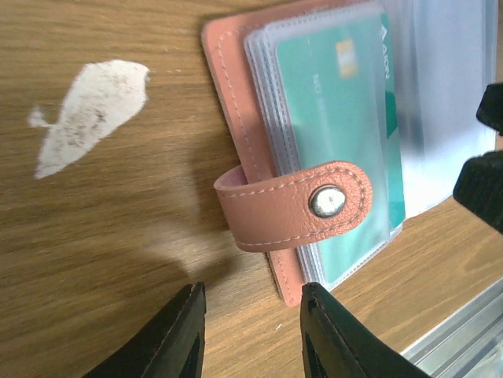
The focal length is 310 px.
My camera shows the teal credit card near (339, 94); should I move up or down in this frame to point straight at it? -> Up.
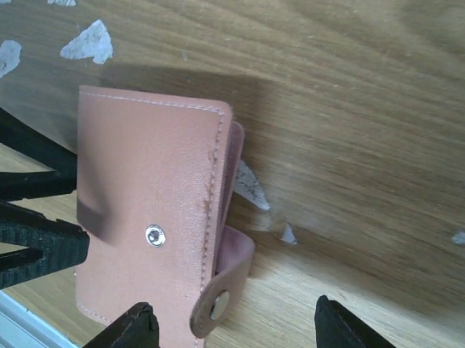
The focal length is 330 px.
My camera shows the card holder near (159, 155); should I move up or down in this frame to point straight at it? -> Up.
